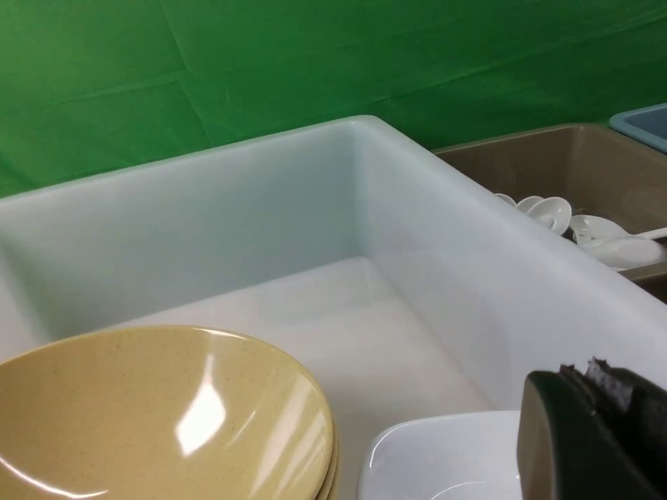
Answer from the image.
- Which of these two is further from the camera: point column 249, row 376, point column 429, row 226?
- point column 429, row 226
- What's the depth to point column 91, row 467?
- 0.382 meters
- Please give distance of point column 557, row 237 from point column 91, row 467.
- 0.309 meters
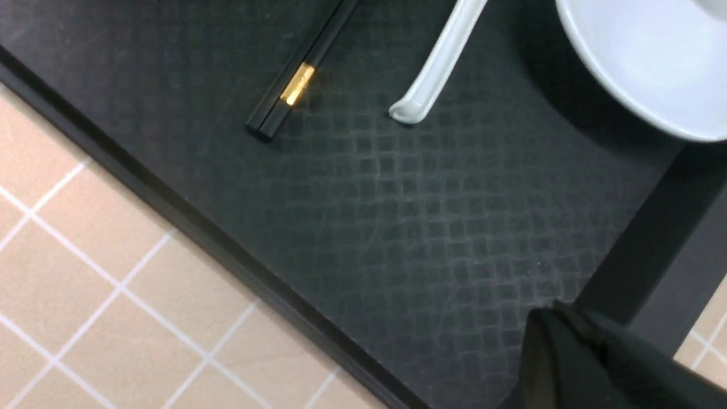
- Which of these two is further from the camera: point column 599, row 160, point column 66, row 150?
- point column 599, row 160
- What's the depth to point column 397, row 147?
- 0.247 meters
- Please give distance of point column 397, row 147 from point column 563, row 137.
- 0.087 meters
